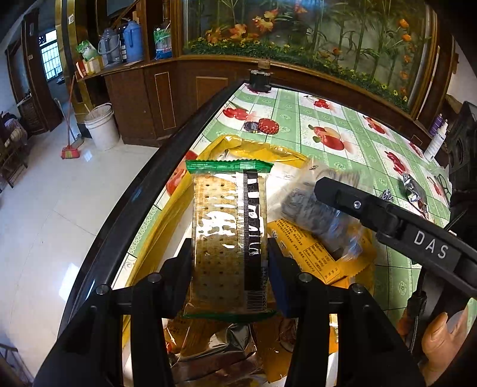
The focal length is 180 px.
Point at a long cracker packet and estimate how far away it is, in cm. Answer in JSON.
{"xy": [227, 289], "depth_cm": 9.2}
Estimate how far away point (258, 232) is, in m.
0.104
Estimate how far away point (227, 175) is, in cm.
11.6
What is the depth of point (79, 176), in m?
1.240
